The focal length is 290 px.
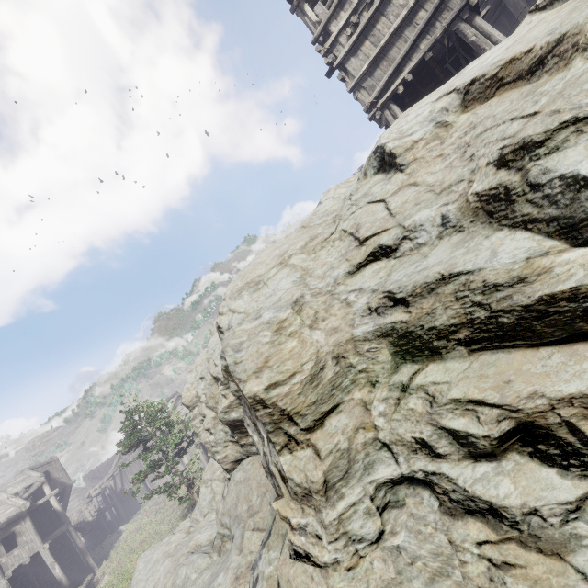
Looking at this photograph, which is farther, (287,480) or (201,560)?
(201,560)

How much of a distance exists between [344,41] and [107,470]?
8824 centimetres

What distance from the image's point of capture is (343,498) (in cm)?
259

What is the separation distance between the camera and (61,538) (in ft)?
80.2

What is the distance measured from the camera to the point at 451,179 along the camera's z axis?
112 inches

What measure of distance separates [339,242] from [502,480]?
283cm

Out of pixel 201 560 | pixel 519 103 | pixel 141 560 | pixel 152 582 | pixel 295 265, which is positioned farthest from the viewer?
pixel 141 560

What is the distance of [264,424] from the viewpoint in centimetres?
289

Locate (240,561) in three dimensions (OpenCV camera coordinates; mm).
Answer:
(-1088, 5419, 5949)

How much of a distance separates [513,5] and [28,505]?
39.1m

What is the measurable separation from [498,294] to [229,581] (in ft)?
23.5

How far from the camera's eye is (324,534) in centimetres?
254

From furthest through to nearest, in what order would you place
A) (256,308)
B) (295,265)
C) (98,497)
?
(98,497) → (295,265) → (256,308)

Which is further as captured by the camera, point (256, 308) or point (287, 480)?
point (256, 308)

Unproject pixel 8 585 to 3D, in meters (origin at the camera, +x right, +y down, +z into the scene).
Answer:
(-17.74, 18.14, 18.28)

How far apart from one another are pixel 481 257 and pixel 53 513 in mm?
36873

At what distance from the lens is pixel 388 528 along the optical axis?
2555 millimetres

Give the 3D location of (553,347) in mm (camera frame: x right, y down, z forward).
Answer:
(1928, 399, 2184)

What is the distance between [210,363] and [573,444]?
8.03 meters

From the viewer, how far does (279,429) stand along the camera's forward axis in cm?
289

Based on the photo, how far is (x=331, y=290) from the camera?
11.2 feet

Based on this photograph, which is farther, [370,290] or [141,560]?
[141,560]

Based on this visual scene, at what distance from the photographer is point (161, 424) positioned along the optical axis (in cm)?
1669
